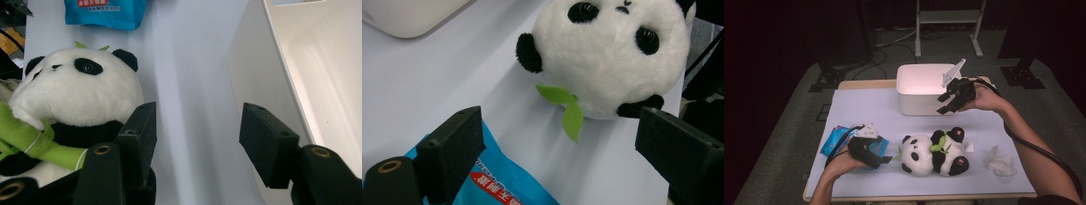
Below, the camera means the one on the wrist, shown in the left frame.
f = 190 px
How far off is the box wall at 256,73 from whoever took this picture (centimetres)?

19.9 centimetres

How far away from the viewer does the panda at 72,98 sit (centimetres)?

16.6 centimetres

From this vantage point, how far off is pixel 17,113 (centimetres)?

16.0 centimetres

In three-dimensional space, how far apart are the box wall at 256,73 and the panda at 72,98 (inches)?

7.3 inches

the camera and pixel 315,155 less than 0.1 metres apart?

yes

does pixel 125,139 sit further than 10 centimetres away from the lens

no

